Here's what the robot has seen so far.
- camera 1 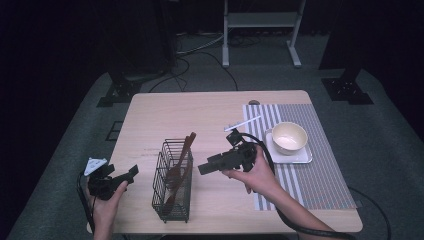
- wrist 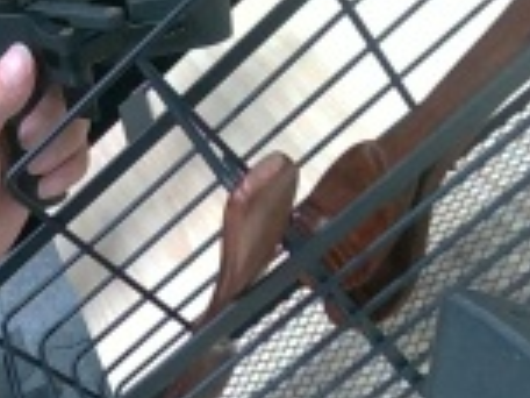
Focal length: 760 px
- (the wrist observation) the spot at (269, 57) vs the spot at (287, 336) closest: the spot at (287, 336)
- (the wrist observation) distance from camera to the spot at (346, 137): 15in
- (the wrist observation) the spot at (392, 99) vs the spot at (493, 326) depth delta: 11in
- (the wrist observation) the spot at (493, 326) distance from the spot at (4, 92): 10in
